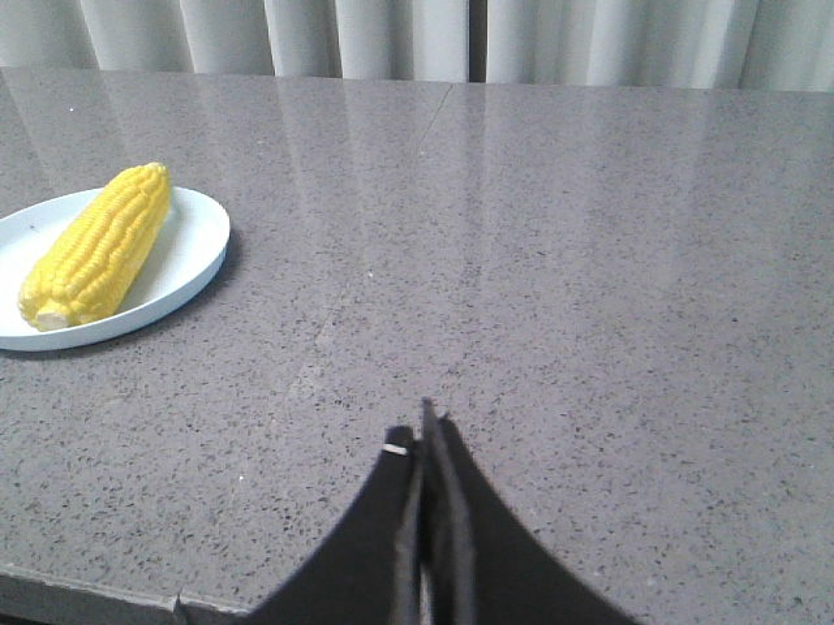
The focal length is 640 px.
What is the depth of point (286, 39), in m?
0.769
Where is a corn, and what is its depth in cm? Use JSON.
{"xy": [80, 283], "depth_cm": 36.6}
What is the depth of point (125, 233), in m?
0.411
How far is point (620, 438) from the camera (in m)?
0.307
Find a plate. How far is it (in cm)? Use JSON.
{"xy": [186, 257], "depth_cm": 44.9}
